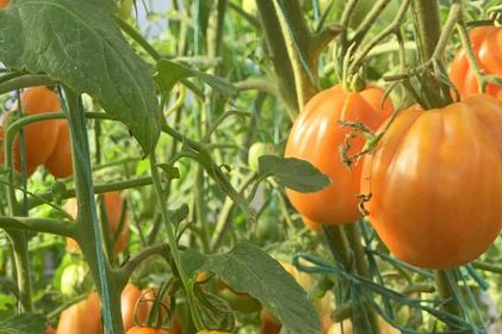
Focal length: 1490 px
Q: The point at (x=349, y=190) and the oval plum tomato seen at (x=442, y=180): distance?
(A) 194 millimetres
(B) 92 millimetres
A: B
Q: Give me the direct distance from the point at (x=348, y=150) to the point at (x=326, y=118).
(A) 72 millimetres
(B) 151 millimetres
(C) 34 millimetres
A: C
Q: Estimate the distance between the camera and the oval plum tomato seen at (x=442, y=180).
(A) 1189 millimetres
(B) 2731 millimetres
(C) 785 millimetres
(D) 1802 millimetres
A: C
